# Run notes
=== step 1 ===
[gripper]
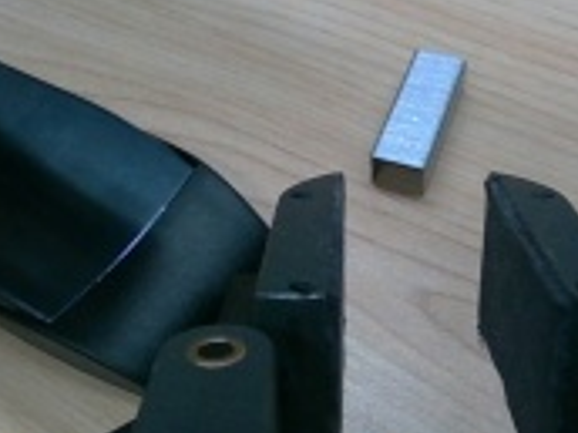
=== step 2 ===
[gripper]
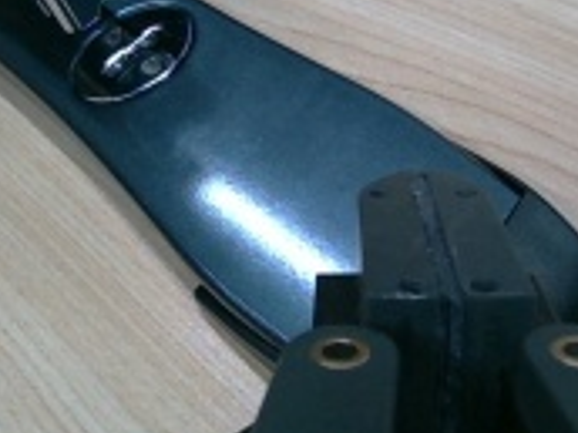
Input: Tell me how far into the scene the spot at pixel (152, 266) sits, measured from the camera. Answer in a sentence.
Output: The picture puts the spot at pixel (152, 266) at a depth of 5.7 in.
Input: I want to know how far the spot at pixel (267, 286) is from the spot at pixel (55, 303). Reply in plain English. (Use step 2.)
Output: Straight-line distance, the spot at pixel (267, 286) to the spot at pixel (55, 303): 1.9 in.
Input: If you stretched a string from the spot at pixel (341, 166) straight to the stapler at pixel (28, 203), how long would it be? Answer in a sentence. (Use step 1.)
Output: The 3D distance between the spot at pixel (341, 166) and the stapler at pixel (28, 203) comes to 2.7 in.
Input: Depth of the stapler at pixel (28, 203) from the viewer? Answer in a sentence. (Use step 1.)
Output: Along the camera's viewing axis, the stapler at pixel (28, 203) is 6.2 in out.
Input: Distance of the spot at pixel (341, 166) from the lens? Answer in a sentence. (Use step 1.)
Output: The spot at pixel (341, 166) appears at a camera distance of 6.7 in.
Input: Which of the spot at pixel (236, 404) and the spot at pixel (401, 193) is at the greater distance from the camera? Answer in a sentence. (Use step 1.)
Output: As for the spot at pixel (236, 404) and the spot at pixel (401, 193), the farther away is the spot at pixel (401, 193).
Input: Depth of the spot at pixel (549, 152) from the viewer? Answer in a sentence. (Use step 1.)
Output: The scene depth at the spot at pixel (549, 152) is 6.5 in.
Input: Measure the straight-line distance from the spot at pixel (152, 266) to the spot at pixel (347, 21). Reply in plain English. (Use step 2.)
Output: Straight-line distance, the spot at pixel (152, 266) to the spot at pixel (347, 21): 2.8 in.
